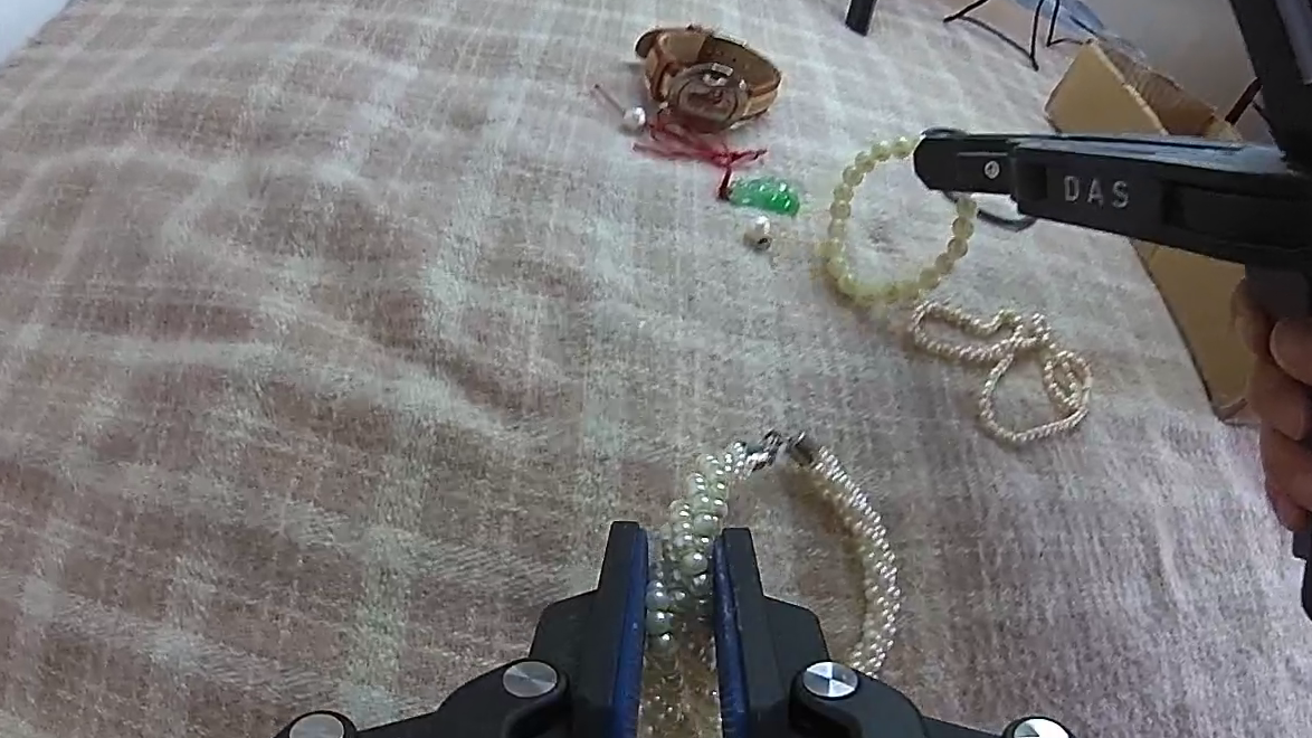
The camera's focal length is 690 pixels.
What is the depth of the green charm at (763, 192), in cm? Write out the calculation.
True size: about 2.7 cm
Edges: (731, 186), (799, 200)
Size in the image = sqrt((799 - 731)^2 + (200 - 186)^2) = 69 px
Distance = focal length * true size / size in the image = 690 * 2.7 / 69 = 27.0 cm
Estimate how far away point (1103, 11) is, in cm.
147.7
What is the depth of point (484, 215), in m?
0.211
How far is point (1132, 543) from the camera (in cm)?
20.0
